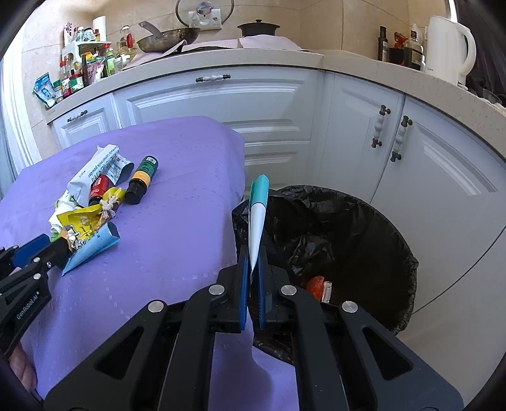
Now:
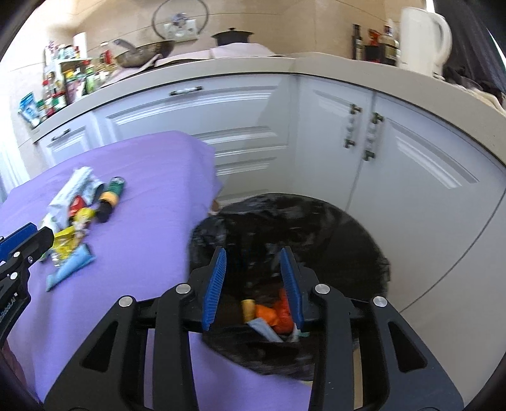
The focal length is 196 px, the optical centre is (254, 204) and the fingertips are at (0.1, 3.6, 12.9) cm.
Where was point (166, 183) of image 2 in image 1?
[205, 167]
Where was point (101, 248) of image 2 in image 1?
[130, 232]
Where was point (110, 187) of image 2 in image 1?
[143, 166]
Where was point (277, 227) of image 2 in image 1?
[307, 219]
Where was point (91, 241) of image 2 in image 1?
[118, 224]
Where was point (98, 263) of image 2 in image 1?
[126, 247]
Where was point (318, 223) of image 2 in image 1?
[350, 219]
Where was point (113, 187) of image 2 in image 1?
[147, 166]
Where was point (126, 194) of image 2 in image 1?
[158, 176]
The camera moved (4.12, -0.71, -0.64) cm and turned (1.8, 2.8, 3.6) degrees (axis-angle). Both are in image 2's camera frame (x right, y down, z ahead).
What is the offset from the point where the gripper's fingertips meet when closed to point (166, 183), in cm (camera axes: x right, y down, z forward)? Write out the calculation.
Match in image 1: (205, 167)
Lens distortion: too large to triangulate
Depth by eye ≈ 23.5 cm
Right of the camera ≈ -11.3 cm
Down from the camera ≈ -2.7 cm
Offset = (right, down, depth) − fingertips = (-11.3, -2.7, 23.5) − (0.1, 3.6, 12.9) = (-11.4, -6.3, 10.6) cm
Would the fingertips close on that exact spot? no
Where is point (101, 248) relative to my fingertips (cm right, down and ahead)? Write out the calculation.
Match in image 1: (130, 232)
Lens distortion: too large to triangulate
Depth by eye ≈ 15.3 cm
Right of the camera ≈ -15.7 cm
Down from the camera ≈ 4.6 cm
Offset = (right, down, depth) − fingertips = (-15.7, 4.6, 15.3) − (0.1, 3.6, 12.9) = (-15.8, 1.0, 2.4) cm
Would the fingertips close on that exact spot? no
